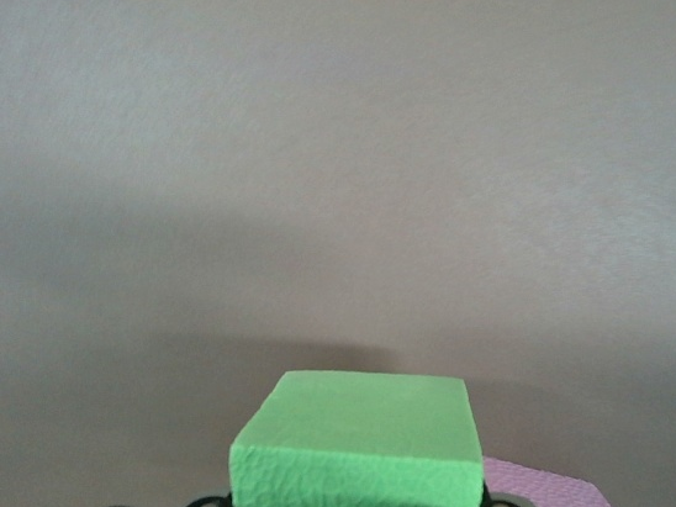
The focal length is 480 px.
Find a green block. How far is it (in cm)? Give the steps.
Position in the image: (358, 466)
Edges: (231, 481), (482, 481)
Size in pixels = 482 - 231 = 251 px
Physical size ≈ 5.7 cm
Distance = focal length · physical size / size in pixels = 480 · 5.7 / 251 = 10.9 cm
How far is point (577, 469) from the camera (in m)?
0.227
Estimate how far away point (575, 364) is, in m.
0.219
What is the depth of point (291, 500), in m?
0.109
